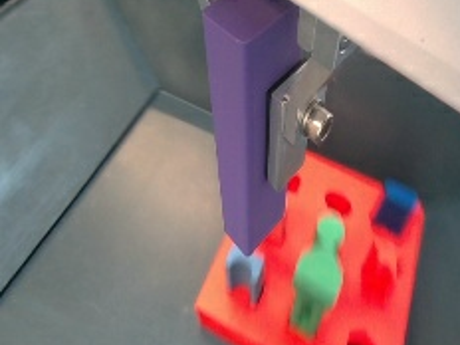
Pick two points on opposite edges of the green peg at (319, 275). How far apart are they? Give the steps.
True span ≈ 4.0 cm
Endpoints: (296, 274), (342, 276)
Span in the image = sqrt((342 - 296)^2 + (276 - 274)^2) = 46 px
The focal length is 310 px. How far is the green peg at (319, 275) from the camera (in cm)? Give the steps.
Depth = focal length * true span / span in the image = 310 * 4.0 / 46 = 27.0 cm
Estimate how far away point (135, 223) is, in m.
0.472
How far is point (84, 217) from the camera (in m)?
0.477
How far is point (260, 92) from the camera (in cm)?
11.4
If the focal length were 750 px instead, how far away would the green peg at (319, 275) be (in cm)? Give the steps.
Depth = focal length * true span / span in the image = 750 * 4.0 / 46 = 65.2 cm
